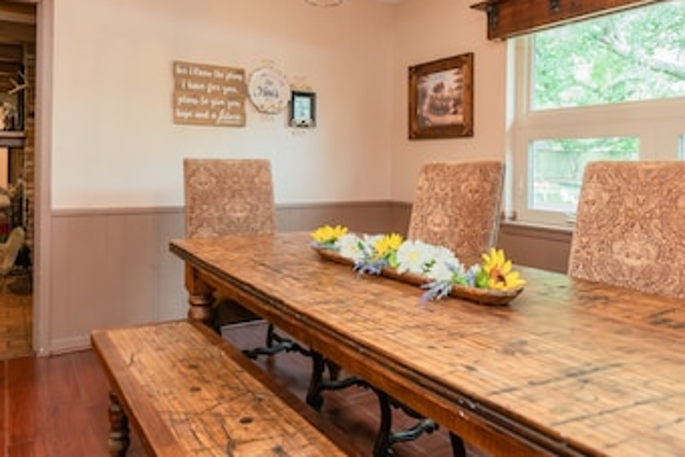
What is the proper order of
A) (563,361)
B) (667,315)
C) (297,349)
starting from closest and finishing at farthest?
(563,361) → (667,315) → (297,349)

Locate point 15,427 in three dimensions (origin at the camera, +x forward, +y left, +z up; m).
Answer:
(2.42, 1.32, -0.79)

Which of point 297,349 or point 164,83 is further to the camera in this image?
point 164,83

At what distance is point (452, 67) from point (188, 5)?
177 cm

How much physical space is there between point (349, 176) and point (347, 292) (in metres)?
2.72

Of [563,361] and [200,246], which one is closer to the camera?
[563,361]

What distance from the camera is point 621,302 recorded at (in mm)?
1382

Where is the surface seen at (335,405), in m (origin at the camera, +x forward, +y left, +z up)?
(2.60, 0.02, -0.78)

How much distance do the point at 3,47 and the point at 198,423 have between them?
18.9 feet

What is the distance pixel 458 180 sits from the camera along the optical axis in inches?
90.8

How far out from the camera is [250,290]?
5.35 feet

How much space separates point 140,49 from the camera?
3291mm

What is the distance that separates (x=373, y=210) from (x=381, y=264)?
263 centimetres

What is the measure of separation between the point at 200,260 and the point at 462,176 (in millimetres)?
1095

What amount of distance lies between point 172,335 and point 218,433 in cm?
86

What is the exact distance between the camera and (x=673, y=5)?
2473mm

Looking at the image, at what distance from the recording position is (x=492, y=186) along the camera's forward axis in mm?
2126

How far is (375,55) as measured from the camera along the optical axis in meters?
4.19

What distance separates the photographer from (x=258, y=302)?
1.60 metres

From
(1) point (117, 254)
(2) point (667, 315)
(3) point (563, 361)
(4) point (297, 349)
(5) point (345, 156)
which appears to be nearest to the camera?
(3) point (563, 361)

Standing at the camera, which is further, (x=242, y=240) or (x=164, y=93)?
(x=164, y=93)

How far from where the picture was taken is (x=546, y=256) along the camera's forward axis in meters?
3.07

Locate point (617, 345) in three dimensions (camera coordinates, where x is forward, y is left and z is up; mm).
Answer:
(1060, -524, -216)
